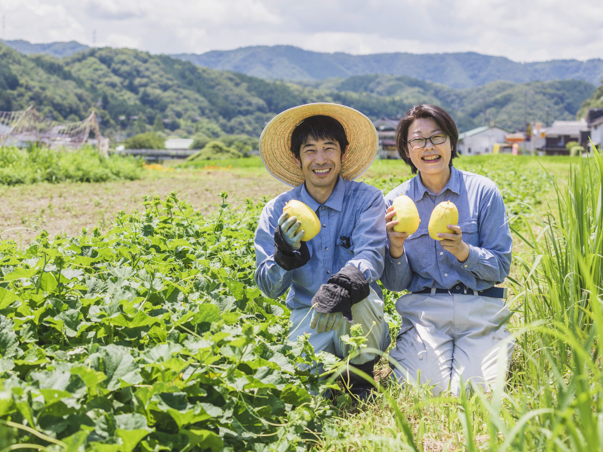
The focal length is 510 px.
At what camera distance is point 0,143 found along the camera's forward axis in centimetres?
1824

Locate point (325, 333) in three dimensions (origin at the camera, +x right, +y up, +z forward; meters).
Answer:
(0.13, -0.57, 2.73)

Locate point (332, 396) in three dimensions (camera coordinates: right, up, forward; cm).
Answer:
(17, -90, 270)

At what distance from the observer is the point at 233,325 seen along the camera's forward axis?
222 centimetres

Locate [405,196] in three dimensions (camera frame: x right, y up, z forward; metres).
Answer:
(0.56, 0.16, 2.74)

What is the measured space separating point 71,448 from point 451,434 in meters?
1.48

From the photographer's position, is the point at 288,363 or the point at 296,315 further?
the point at 296,315

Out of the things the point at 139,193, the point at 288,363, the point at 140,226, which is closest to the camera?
the point at 288,363

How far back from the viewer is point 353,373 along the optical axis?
2.74m

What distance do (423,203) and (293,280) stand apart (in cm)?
91

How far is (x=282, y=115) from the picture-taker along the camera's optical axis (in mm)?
2999

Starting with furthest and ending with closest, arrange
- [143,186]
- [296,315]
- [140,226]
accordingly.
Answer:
[143,186], [140,226], [296,315]

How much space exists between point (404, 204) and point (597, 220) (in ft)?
2.91

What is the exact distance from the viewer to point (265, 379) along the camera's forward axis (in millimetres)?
1804

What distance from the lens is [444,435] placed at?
211 centimetres

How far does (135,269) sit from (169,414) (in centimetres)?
137

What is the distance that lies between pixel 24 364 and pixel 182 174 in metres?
15.3

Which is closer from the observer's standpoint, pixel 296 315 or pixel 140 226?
pixel 296 315

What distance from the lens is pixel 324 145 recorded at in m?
2.89

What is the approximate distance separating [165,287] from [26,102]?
86.7m

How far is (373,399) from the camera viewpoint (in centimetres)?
263

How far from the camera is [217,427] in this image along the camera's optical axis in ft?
5.72

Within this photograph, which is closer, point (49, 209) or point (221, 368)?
point (221, 368)
